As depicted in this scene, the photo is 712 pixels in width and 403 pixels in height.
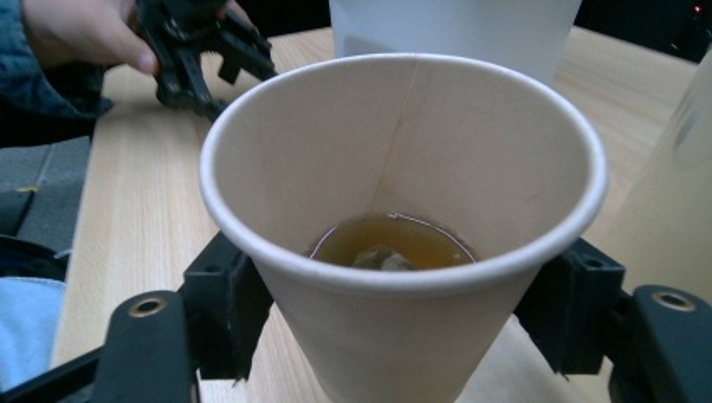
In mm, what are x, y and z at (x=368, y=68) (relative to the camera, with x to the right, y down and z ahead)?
(3, -34, 93)

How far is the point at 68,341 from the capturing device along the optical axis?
0.17 meters

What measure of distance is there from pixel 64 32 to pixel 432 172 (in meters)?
0.32

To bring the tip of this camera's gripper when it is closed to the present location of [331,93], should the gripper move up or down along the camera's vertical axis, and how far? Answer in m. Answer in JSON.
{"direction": "up", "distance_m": 0.034}

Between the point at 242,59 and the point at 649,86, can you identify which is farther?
the point at 649,86

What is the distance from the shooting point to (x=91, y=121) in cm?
36.1

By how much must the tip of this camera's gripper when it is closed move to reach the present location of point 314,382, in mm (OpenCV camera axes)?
(-26, 71, 44)

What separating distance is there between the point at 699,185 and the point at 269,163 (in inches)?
5.44

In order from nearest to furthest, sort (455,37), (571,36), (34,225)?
(455,37) < (571,36) < (34,225)

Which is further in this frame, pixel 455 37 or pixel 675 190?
pixel 455 37

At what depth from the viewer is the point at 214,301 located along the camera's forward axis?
68mm

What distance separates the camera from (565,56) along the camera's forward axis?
0.43 meters

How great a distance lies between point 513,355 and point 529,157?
117 millimetres

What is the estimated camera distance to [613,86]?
0.36m

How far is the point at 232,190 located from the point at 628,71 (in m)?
0.47

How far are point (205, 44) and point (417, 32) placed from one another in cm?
17.9

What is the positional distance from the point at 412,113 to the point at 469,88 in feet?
0.06

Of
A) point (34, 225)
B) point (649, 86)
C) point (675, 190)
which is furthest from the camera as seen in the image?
point (34, 225)

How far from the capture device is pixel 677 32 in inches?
53.30

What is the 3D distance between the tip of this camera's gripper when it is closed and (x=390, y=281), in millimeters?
66

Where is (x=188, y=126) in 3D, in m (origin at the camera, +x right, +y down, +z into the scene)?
(-0.149, -0.067, 0.326)

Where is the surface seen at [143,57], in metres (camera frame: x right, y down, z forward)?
(-0.154, -0.104, 0.263)

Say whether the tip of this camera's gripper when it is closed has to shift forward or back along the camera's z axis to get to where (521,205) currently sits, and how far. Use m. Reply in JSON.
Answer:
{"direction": "back", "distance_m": 0.027}

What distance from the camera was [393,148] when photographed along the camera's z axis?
113 mm

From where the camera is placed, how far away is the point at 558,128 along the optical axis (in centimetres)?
7.3

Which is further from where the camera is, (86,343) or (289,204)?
(86,343)

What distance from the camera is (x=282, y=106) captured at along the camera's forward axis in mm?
87
